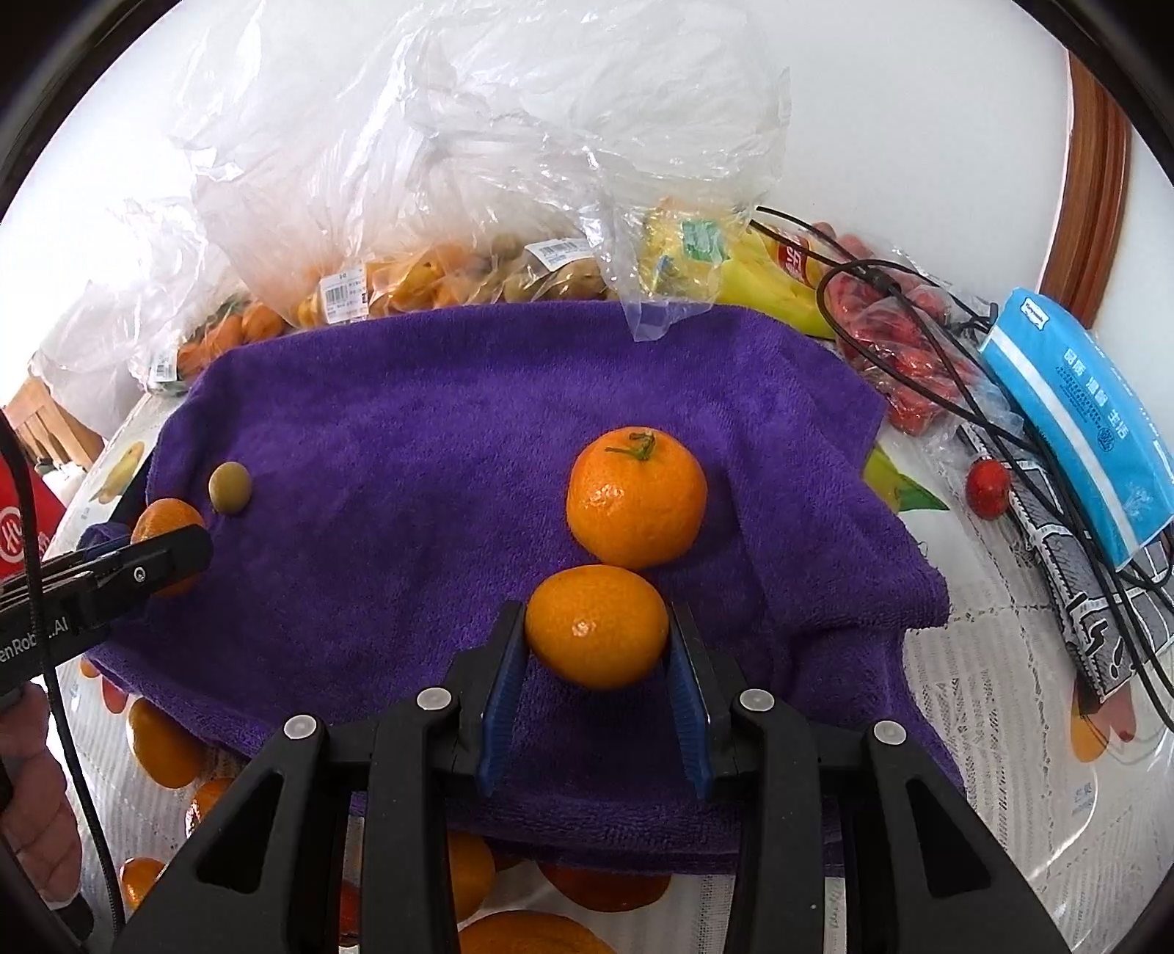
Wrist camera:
Carrying the fuzzy purple towel @ <405, 452> to the smaller oval orange mandarin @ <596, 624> means a horizontal move to the right in the frame.
toward the smaller oval orange mandarin, the camera-relative depth direction for the fuzzy purple towel @ <405, 452>: closer
In this shot, the vertical image direction of the fuzzy purple towel @ <405, 452> with respect to the smaller oval orange mandarin is up.
